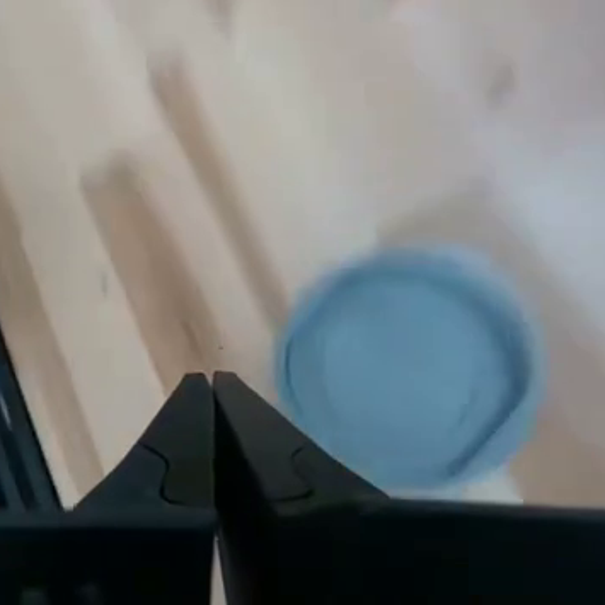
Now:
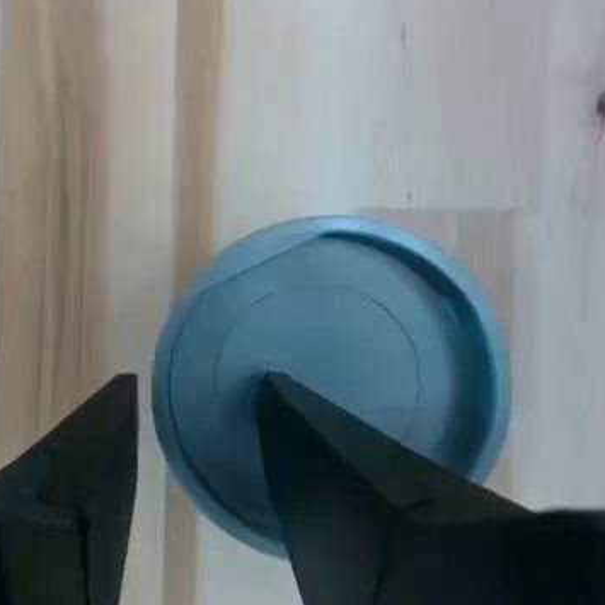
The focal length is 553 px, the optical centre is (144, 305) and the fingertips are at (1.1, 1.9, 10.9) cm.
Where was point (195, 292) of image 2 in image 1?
[281, 336]
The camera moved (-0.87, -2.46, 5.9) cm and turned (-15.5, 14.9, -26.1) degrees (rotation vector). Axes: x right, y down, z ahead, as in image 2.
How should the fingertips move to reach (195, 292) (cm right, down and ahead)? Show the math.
Match in image 1: (281, 336)
Lens distortion: small
Corrected for the turn = (281, 336) rotated by (15.5, -14.9, 26.1) degrees = (146, 215)
Shift in y = 215 - 292 = -77 px
Pixels from centre = 215 - 305 = -90 px
Depth = (focal length * move down - pixels from centre * move ahead) / shift = (553 * (-2.46) - (-90) * 5.9) / (-77) = (-1360.38 - (-531)) / (-77) = -829.38 / (-77) = 10.8 cm
Right of the camera = (x - centre x) * depth / focal length = (195 - 144) * 10.8 / 553 = 1.0 cm
Down from the camera = (y - centre y) * depth / focal length = (292 - 305) * 10.8 / 553 = -0.3 cm
From the fingertips = (right, down, depth) - fingertips = (1.0, -0.3, 10.8) - (1.1, 1.9, 10.9) = (-0.1, -2.2, -0.1) cm
Is that point where the fingertips would close? no
